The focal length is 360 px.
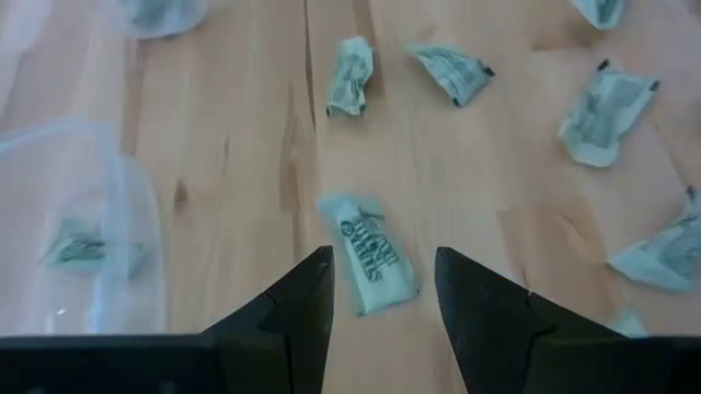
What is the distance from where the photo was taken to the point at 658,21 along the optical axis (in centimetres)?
19.9

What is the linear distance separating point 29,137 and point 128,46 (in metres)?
0.09

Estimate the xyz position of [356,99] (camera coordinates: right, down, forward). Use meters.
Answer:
(0.002, -0.058, 0.201)

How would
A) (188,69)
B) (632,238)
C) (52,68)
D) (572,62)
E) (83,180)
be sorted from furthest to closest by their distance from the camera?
(52,68) > (188,69) > (83,180) > (572,62) > (632,238)

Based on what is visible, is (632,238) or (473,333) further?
(632,238)

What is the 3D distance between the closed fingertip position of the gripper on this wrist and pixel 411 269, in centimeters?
6.4

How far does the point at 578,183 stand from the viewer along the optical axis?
0.568ft

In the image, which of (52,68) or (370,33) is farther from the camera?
(52,68)

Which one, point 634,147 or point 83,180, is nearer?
point 634,147

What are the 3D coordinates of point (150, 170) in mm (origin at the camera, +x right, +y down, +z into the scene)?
(-125, -19, 217)

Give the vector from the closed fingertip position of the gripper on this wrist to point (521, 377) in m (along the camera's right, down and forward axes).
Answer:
(0.019, 0.012, -0.048)

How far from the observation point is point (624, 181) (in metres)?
0.17

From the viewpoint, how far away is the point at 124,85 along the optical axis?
0.810ft

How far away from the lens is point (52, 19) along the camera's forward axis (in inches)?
11.27

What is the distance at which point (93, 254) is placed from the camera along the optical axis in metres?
0.19

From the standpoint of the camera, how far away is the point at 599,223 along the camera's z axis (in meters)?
0.17

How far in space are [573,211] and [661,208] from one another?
0.124ft

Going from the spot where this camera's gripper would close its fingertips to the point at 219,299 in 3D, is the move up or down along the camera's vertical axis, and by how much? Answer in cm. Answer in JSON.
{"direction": "down", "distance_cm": 3.2}

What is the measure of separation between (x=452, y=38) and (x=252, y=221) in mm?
163

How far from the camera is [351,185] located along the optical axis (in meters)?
0.19

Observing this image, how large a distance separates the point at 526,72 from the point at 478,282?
0.550 feet

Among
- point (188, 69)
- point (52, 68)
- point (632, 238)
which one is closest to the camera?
point (632, 238)

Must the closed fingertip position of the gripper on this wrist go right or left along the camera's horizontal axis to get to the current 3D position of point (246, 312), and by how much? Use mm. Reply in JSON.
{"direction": "left", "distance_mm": 30}

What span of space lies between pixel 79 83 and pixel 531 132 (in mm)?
305

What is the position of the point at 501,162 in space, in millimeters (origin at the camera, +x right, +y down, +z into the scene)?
(76, -20, 183)

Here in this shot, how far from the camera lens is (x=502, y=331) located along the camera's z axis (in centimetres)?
6.7

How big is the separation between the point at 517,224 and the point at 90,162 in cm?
25.8
